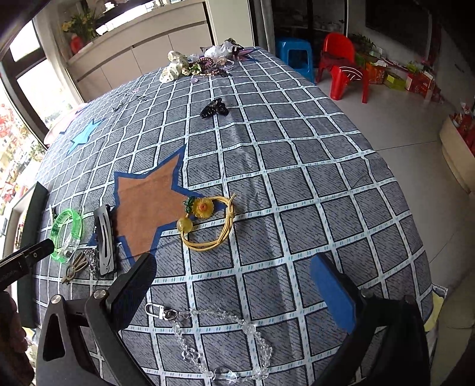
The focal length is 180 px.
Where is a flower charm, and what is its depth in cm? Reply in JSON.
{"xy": [203, 207], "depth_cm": 15.4}
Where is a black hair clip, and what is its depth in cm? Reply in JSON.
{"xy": [216, 106], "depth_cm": 22.1}
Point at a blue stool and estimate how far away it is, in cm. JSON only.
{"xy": [294, 51], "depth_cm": 101.0}
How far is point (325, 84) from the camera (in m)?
1.26
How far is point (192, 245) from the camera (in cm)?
13.9
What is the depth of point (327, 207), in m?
0.15
